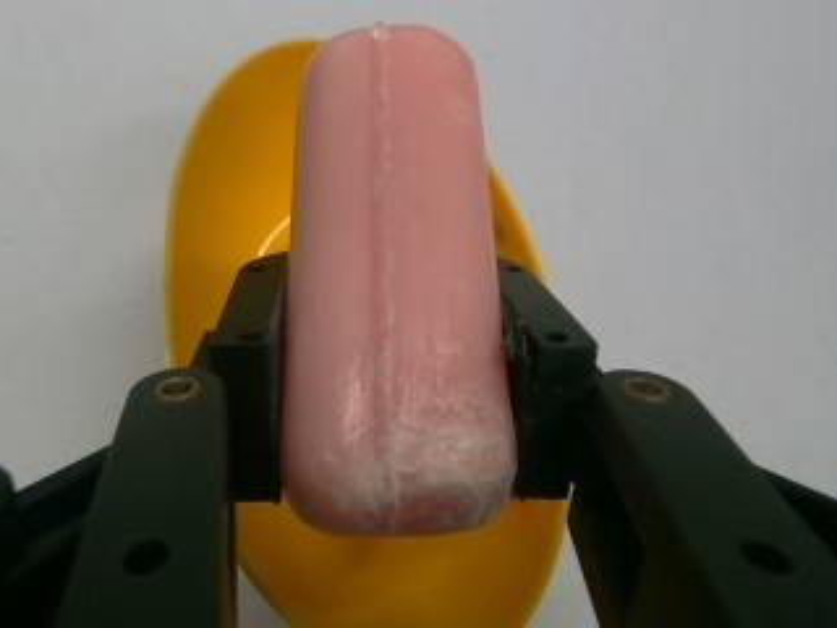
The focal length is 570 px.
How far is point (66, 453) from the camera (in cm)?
14.5
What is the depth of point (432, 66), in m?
0.096
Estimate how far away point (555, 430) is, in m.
0.081
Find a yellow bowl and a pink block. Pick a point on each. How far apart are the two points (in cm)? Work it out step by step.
Yellow bowl: pixel (464, 579), depth ≈ 10.1 cm
Pink block: pixel (398, 438), depth ≈ 7.8 cm
Difference across the image ≈ 3.4 cm
Depth difference = 10.1 - 7.8 = 2.3 cm
Distance = sqrt(difference across the image^2 + depth difference^2) = sqrt(3.4^2 + 2.3^2) = 4.1 cm
